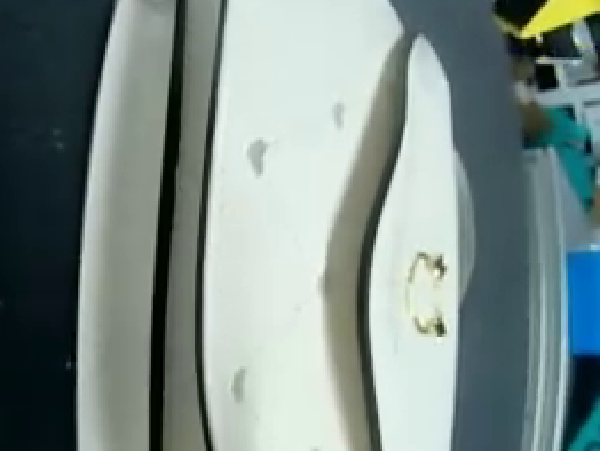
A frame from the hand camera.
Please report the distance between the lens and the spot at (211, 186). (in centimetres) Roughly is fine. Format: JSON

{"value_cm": 9}

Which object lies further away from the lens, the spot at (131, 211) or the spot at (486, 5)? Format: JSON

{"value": "spot at (486, 5)"}

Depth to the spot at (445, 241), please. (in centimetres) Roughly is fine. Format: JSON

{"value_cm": 18}

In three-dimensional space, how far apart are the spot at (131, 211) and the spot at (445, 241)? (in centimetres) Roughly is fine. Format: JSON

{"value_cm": 11}

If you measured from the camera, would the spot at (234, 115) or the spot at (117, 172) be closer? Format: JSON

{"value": "spot at (234, 115)"}

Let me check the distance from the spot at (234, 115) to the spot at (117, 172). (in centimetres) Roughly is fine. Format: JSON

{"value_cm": 5}

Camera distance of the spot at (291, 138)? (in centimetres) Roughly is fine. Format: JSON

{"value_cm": 12}

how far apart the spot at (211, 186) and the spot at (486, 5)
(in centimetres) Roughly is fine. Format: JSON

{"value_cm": 62}

